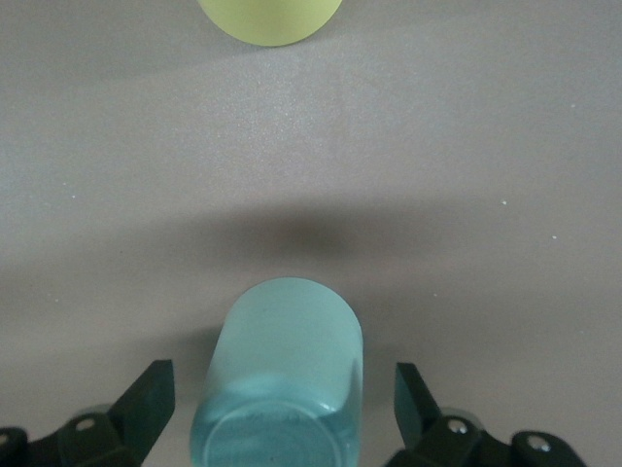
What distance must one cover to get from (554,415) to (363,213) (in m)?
0.154

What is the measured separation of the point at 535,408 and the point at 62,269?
0.265 meters

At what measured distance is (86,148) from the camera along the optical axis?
18.6 centimetres

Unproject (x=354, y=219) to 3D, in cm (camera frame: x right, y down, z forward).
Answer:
(2.0, -0.8, 18.9)

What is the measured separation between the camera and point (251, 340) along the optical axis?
0.454ft

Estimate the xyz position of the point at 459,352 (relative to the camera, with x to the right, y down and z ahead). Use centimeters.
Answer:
(7.8, 6.3, 19.9)

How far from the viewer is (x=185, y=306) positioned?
0.649 ft

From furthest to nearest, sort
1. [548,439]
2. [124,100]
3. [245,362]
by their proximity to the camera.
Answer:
[124,100], [245,362], [548,439]

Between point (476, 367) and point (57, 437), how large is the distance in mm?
186

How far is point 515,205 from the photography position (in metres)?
0.187

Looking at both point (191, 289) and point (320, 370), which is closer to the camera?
point (320, 370)

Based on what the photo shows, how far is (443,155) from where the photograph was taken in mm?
183

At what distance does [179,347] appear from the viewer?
0.661 feet

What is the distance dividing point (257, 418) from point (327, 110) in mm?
136

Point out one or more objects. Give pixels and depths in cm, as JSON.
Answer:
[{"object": "pale mint green cup", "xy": [282, 384], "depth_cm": 11.5}]

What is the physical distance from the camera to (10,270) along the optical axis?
0.196 m

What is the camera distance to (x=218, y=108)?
0.596ft
